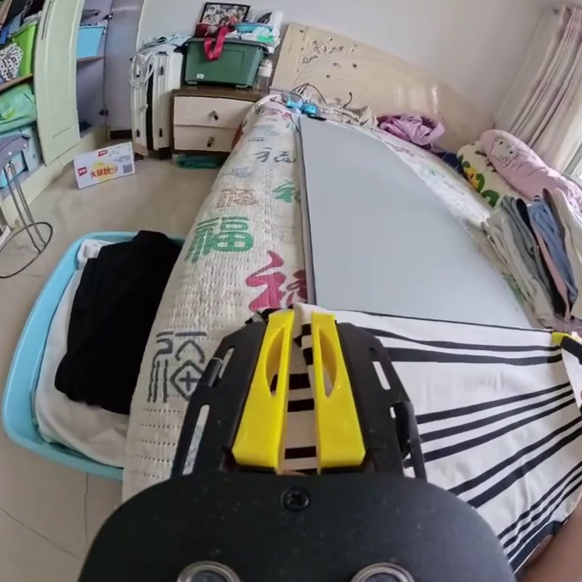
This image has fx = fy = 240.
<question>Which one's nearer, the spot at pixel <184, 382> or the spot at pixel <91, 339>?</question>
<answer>the spot at pixel <184, 382></answer>
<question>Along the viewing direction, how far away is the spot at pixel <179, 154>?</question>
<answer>around 170.8cm</answer>
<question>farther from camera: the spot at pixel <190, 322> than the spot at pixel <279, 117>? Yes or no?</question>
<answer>no</answer>
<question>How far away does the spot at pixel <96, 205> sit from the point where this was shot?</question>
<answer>around 130.9cm</answer>
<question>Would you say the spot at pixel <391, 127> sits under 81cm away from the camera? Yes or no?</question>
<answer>no</answer>
